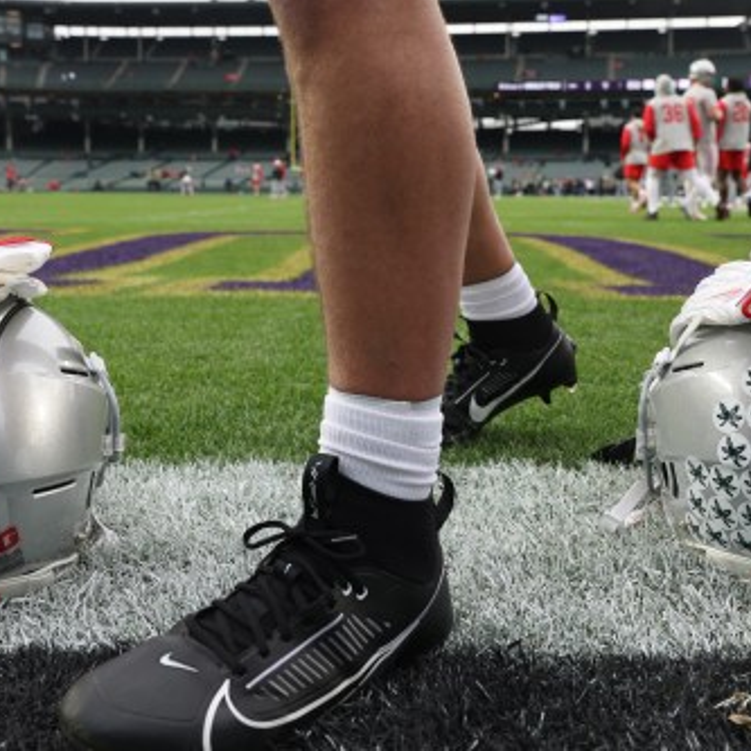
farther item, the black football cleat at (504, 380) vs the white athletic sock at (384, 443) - the black football cleat
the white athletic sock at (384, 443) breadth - 9 cm
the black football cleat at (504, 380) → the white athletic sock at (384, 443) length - 55 cm
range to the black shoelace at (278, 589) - 87 cm
